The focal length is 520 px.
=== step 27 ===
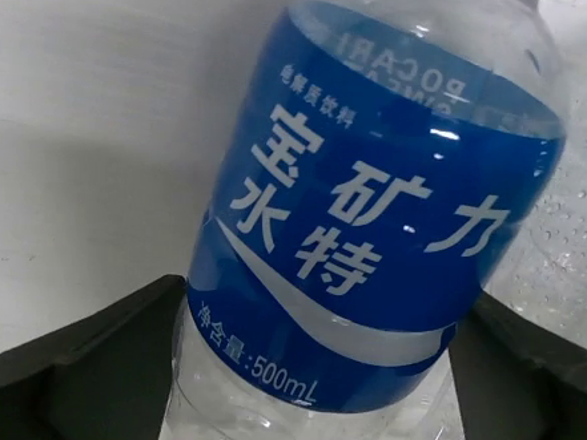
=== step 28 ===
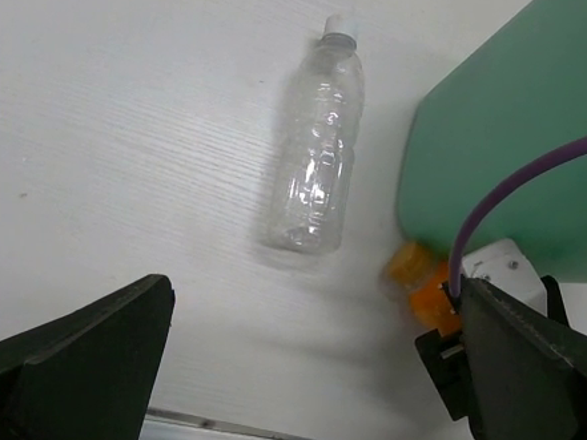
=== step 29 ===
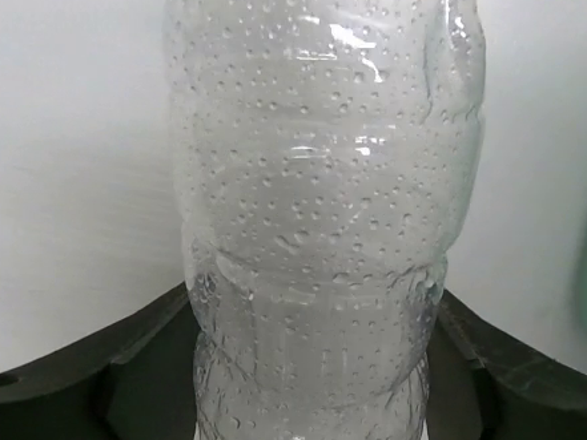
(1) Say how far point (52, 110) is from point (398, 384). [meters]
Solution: 0.160
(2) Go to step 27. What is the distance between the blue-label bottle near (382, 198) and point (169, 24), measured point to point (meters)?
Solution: 0.073
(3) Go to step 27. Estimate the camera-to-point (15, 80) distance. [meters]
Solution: 0.132
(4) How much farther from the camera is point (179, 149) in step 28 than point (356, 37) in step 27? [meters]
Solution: 0.368
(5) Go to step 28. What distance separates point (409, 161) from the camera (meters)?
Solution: 0.482
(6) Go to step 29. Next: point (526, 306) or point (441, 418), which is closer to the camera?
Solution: point (441, 418)
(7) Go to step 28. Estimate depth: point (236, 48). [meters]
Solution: 0.476
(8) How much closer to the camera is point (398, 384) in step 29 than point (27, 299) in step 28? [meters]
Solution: 0.288
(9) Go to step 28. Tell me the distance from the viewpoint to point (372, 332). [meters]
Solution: 0.475
